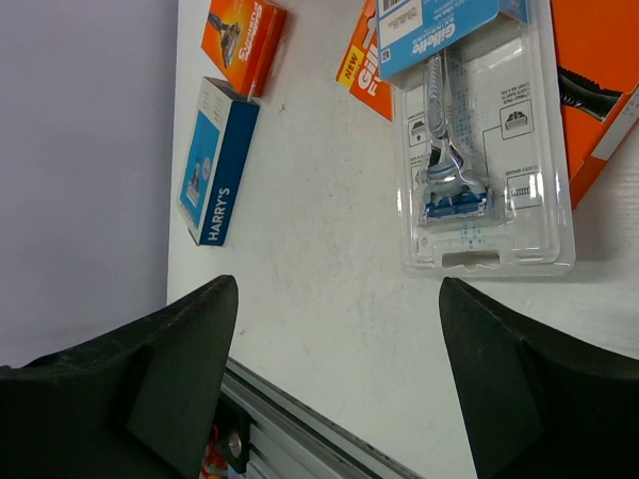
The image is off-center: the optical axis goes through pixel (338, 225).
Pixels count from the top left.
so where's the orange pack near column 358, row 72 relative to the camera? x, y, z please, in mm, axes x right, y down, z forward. (14, -109, 299)
